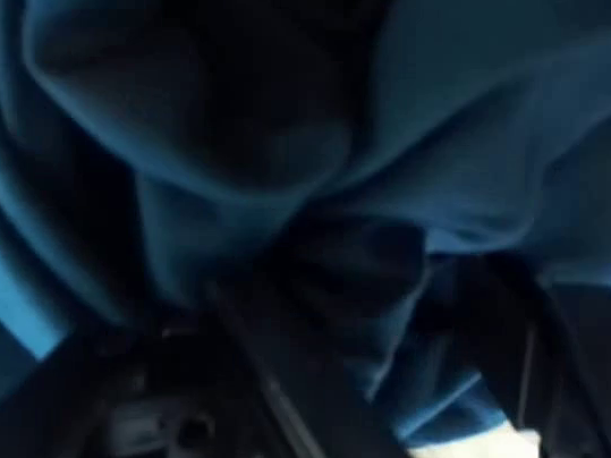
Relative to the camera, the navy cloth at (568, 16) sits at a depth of 10.7 centimeters.
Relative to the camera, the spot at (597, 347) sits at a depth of 12.3 centimeters.
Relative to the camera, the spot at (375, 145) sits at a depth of 11.3 centimeters.
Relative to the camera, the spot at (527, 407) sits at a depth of 14.5 centimeters.
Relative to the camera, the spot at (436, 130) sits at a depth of 11.6 centimeters.
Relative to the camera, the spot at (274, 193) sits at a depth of 10.9 centimeters.
